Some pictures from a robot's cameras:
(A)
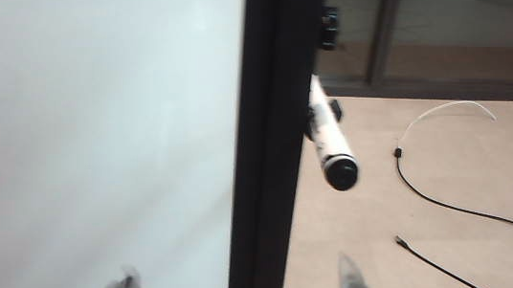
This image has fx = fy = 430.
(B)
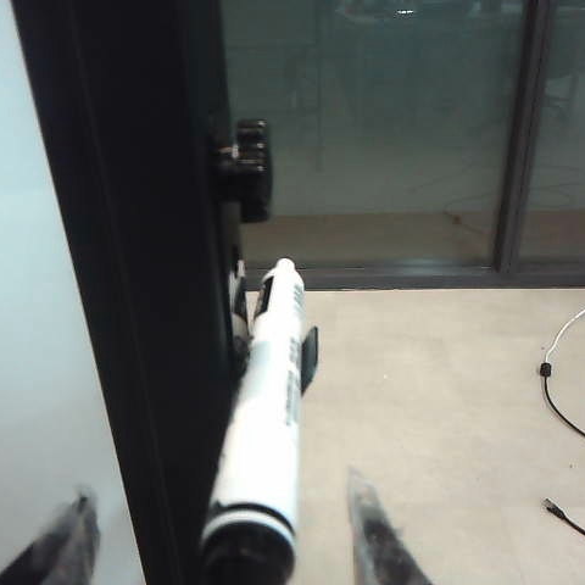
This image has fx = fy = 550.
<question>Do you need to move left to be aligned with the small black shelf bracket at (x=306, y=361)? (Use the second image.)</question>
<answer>No</answer>
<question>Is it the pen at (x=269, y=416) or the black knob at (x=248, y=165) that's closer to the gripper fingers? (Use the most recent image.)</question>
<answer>pen</answer>
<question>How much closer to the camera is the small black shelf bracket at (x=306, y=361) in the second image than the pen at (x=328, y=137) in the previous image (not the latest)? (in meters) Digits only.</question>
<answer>0.062</answer>
